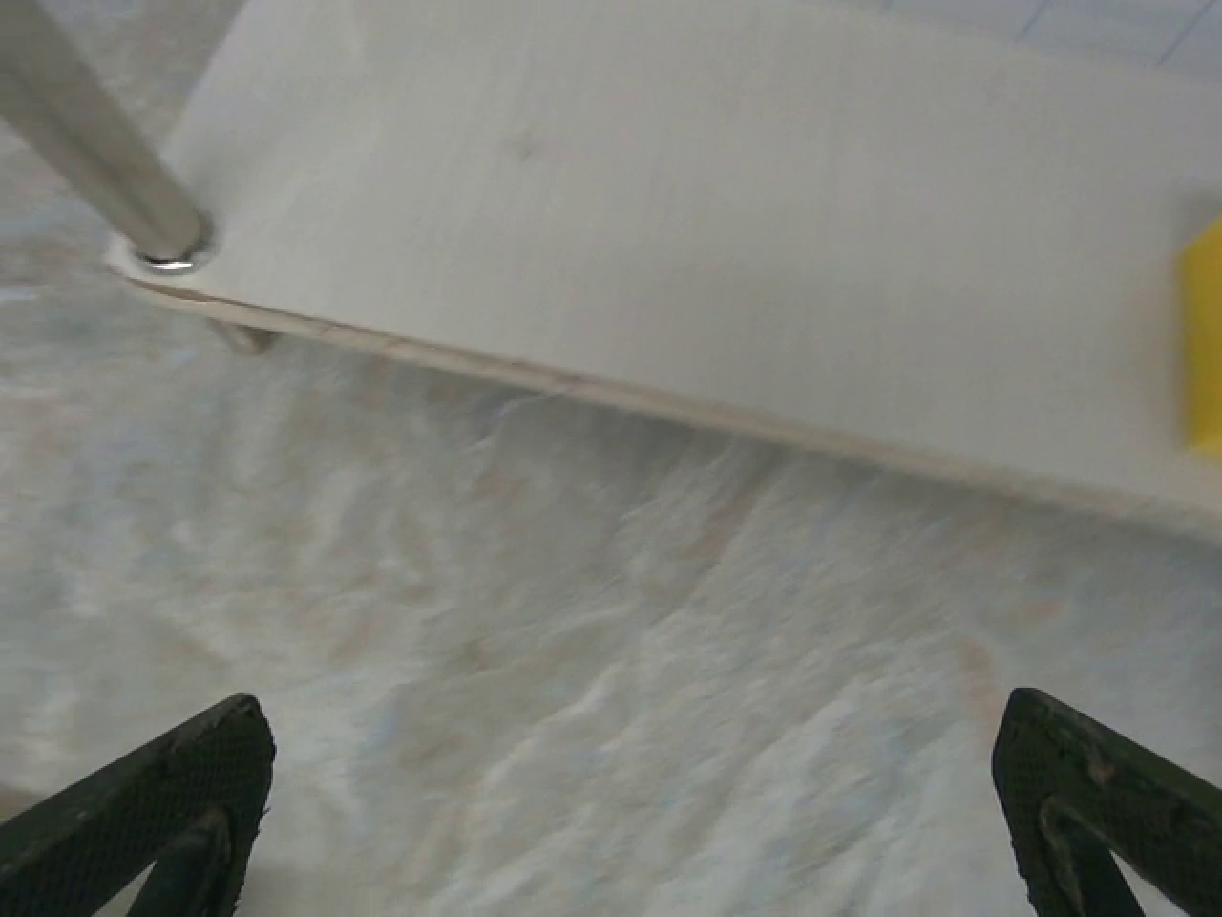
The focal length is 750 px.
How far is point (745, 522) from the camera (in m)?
0.301
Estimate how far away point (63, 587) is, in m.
0.280
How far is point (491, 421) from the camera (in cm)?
31.1
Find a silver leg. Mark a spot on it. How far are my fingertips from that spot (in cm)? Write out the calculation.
Where the fingertips would meet: pixel (634, 732), depth ≈ 9.5 cm
Silver leg: pixel (52, 100), depth ≈ 19.5 cm
Ahead = object depth − fingertip depth = 19.5 − 9.5 = 10.0 cm
Right of the fingertips ≈ -15.1 cm
Down from the fingertips ≈ -12.9 cm
Total distance = √(ahead² + right² + down²) = √(10.0² + (-15.1)² + (-12.9)²) = 22.2 cm
